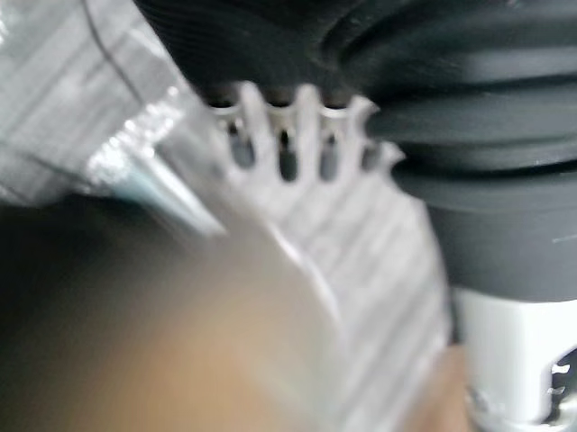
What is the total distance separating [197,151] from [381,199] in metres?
0.465

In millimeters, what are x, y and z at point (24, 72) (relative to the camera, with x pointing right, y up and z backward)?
(-463, 257, -455)

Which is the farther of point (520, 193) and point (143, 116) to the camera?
point (143, 116)

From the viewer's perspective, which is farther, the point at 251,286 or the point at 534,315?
the point at 251,286

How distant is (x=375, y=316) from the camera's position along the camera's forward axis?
752 millimetres

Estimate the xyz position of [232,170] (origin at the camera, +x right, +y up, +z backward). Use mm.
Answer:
(-142, 115, -586)

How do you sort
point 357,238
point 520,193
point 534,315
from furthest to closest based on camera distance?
point 357,238, point 534,315, point 520,193

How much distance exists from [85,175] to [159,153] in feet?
0.430

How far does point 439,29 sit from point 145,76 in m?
0.612

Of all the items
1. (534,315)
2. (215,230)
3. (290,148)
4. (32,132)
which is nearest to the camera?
(534,315)

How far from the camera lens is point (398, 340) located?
0.788m

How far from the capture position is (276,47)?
2.87 inches

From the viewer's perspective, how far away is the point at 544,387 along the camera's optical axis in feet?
0.377

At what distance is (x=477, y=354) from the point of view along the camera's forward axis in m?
0.116

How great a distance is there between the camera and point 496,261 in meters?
0.085

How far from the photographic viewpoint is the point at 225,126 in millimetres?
114

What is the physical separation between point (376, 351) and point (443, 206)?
80.0 centimetres

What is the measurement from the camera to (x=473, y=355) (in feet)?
0.388

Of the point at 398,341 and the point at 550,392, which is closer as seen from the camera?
the point at 550,392

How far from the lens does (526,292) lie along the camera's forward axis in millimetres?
88

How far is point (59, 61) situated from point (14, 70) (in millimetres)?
69

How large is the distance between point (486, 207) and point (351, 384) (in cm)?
81.3

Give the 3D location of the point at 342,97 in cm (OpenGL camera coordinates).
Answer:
(1.6, 4.6, -10.0)
